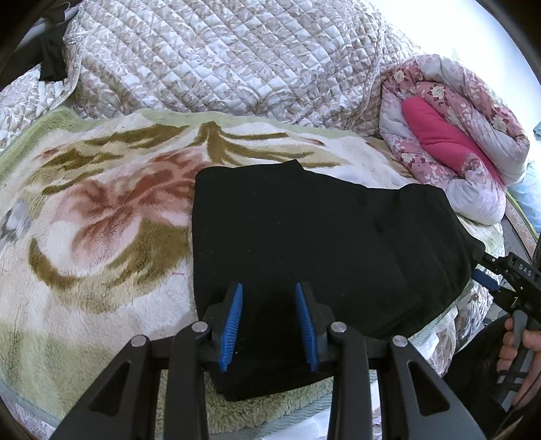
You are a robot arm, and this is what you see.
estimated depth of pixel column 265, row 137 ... 13.1 in
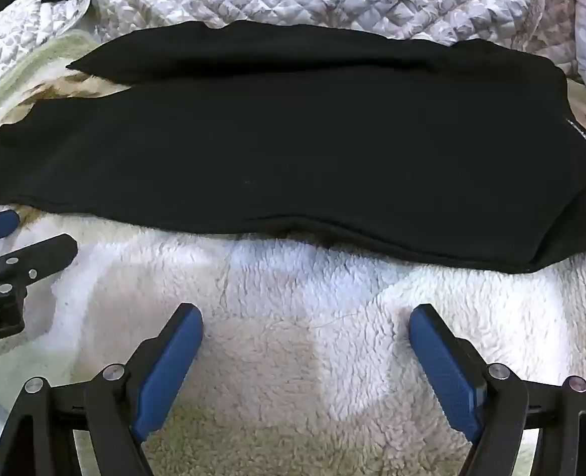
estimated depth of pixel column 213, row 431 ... 3.7 in
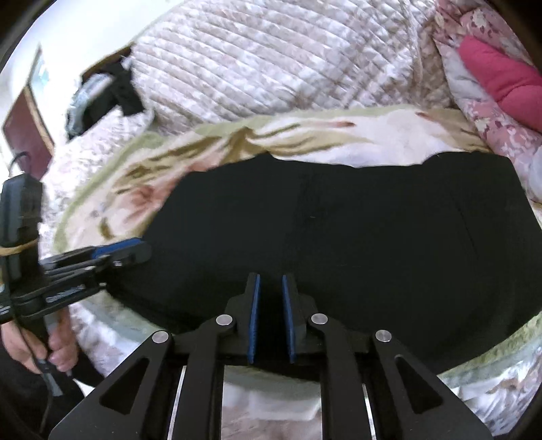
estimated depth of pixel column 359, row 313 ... 4.2 in
